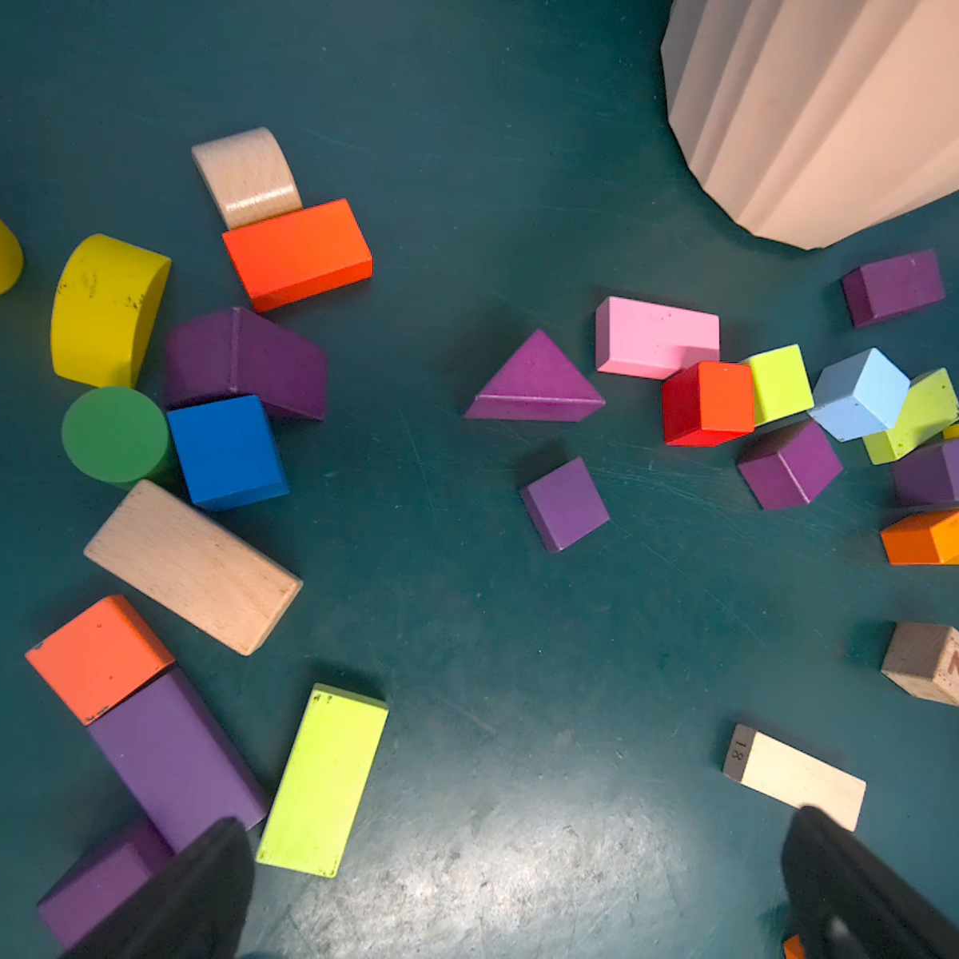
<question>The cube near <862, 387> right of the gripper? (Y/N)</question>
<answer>Y</answer>
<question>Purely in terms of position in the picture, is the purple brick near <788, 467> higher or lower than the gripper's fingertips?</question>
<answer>higher</answer>
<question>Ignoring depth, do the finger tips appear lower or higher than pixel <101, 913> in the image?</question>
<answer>higher</answer>
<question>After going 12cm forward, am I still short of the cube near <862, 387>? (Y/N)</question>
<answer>Y</answer>
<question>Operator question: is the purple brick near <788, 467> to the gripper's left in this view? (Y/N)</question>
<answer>N</answer>
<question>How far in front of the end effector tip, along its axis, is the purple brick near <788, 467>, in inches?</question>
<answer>6.8in</answer>
